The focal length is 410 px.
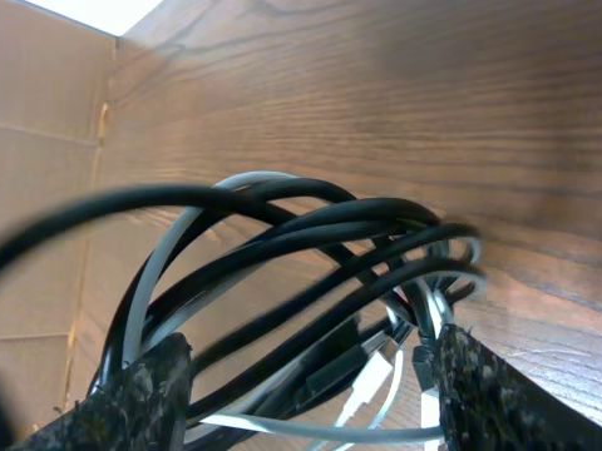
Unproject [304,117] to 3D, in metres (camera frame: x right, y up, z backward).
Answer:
(0.003, 0.090, -0.338)

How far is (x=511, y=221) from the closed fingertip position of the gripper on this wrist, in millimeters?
158

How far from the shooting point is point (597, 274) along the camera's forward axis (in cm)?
17.6

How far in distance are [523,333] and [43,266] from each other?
830 millimetres

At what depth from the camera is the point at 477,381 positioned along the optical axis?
70mm

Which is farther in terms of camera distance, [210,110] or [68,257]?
[68,257]

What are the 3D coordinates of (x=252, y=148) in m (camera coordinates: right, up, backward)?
(-0.046, 0.074, -0.391)

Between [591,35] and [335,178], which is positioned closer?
[591,35]

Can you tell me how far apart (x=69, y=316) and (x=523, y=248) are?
859 millimetres

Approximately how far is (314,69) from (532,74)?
0.577 ft

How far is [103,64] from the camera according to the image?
2.592 ft

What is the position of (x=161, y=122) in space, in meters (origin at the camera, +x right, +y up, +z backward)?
(-0.200, 0.148, -0.580)

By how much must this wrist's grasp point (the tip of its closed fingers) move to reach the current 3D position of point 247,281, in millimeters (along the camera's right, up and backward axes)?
(-49, -17, -281)

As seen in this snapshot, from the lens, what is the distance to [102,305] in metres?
0.70

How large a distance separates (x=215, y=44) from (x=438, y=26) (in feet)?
1.01

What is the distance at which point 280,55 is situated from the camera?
0.37m

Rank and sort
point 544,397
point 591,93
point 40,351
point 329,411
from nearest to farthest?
point 544,397 < point 591,93 < point 329,411 < point 40,351

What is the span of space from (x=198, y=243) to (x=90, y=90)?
52.5 cm

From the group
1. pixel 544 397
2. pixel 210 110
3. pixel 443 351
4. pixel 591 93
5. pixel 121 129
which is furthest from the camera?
pixel 121 129

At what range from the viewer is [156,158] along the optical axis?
0.58 meters

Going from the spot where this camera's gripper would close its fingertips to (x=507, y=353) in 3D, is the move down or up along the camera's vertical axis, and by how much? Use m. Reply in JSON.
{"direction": "down", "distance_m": 0.029}

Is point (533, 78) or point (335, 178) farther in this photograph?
point (335, 178)

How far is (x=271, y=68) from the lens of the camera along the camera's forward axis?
0.38m

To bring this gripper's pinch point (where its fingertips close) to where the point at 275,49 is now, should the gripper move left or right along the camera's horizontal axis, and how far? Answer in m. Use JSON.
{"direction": "left", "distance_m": 0.024}

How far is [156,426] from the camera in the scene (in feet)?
0.23

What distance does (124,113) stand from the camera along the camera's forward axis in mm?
714

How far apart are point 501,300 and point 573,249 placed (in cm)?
4.1
